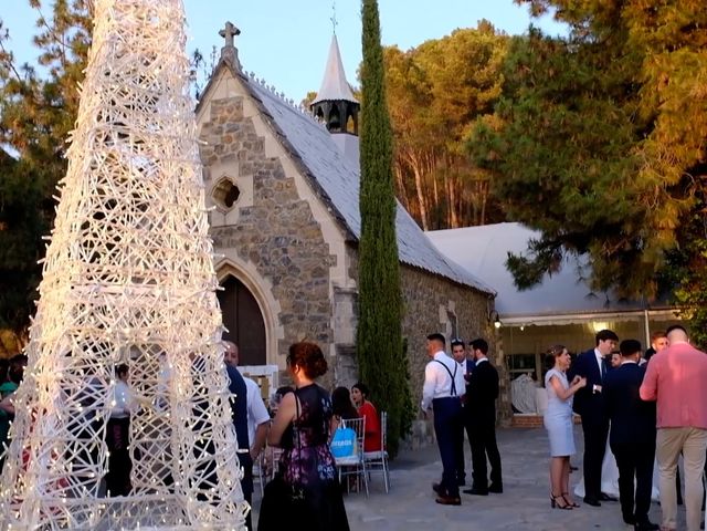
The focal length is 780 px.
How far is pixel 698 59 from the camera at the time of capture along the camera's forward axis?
10.9m

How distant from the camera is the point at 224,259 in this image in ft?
42.9

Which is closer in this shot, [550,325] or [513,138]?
[513,138]

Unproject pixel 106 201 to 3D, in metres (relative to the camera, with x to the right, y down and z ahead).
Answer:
(-1.71, -0.44, 5.39)

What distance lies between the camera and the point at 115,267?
5406 millimetres

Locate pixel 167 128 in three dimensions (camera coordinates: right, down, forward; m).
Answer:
(-1.32, -0.97, 5.51)

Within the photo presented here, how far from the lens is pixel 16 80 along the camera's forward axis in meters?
16.5

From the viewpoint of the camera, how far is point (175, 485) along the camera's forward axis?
5586 mm

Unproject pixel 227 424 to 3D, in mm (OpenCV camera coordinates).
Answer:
(-826, 1035, 5086)

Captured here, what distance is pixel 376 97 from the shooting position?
12.7 m

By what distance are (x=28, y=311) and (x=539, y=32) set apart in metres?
11.1

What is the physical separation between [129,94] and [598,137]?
9.28 metres

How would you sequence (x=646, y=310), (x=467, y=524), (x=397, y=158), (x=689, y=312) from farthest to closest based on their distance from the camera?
(x=397, y=158) > (x=646, y=310) > (x=689, y=312) > (x=467, y=524)

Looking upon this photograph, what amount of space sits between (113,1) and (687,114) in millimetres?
8388

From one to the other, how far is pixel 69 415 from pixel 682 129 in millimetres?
9429

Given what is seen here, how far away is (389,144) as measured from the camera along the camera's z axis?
1261cm

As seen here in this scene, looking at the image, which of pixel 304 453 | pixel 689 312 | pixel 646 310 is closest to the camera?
pixel 304 453

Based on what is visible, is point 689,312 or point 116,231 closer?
point 116,231

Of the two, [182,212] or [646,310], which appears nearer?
[182,212]

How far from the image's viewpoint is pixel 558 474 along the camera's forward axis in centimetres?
731

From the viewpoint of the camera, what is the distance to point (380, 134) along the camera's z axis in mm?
12539

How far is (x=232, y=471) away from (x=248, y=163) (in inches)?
338

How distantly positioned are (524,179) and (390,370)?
4.57 m
